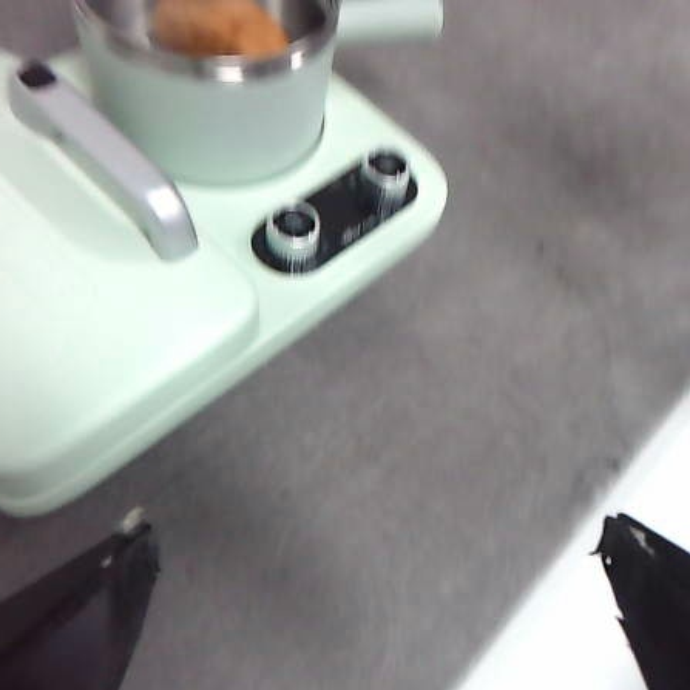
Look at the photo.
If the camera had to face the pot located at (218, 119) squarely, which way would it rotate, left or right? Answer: left
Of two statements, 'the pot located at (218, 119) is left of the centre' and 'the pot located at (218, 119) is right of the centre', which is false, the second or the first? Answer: the second
